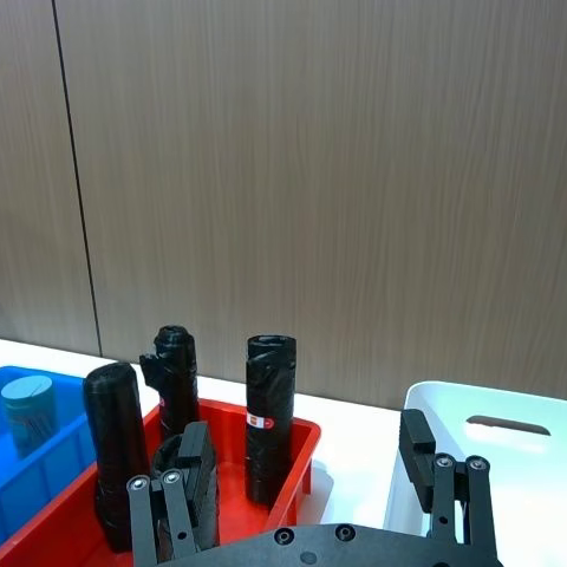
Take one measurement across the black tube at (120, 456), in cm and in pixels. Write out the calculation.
Actual size ≈ 3.9 cm
Endpoints: (95, 459), (146, 454)
Size in pixels = √((146 − 95)² + (459 − 454)²) = 51 px
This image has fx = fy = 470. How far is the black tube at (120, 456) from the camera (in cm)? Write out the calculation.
Depth = focal length × actual size / size in pixels = 470 × 3.9 / 51 = 35.9 cm
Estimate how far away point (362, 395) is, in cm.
62.9
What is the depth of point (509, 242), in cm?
51.4
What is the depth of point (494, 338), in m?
0.552
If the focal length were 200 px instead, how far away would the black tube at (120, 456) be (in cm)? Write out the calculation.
Depth = focal length × actual size / size in pixels = 200 × 3.9 / 51 = 15.3 cm
